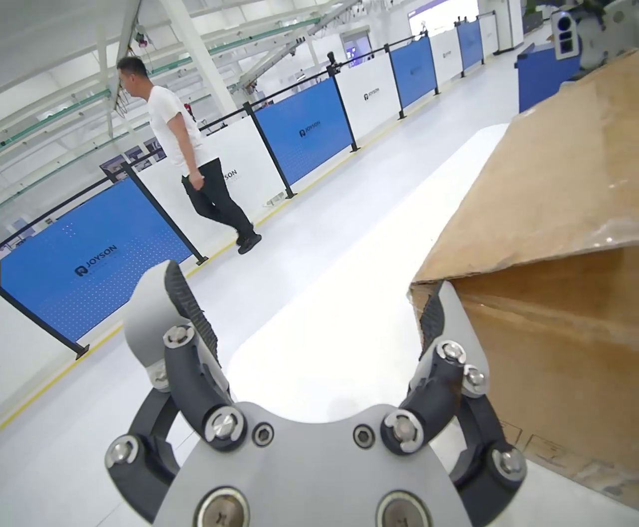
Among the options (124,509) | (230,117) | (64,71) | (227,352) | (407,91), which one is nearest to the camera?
(124,509)

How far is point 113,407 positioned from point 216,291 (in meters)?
1.016

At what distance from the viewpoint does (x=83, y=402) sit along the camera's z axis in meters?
1.569

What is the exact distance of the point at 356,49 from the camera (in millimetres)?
6287

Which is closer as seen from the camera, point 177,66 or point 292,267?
point 292,267

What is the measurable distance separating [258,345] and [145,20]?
815.9 cm

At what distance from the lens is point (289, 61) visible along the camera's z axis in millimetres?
6154

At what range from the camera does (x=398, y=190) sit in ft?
6.854

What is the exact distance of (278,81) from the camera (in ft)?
20.830

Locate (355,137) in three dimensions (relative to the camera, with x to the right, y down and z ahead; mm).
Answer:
(633, -1871, 3359)

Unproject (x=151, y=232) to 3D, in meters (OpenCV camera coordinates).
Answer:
(-1.615, -0.378, 2.373)

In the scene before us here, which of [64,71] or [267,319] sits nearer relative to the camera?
[267,319]

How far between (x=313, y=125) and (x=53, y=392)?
3.780 m

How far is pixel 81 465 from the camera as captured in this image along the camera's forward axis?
115.0cm

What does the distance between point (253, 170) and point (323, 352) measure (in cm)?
285.3

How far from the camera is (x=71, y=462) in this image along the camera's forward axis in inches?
46.62

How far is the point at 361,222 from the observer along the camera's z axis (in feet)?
6.324
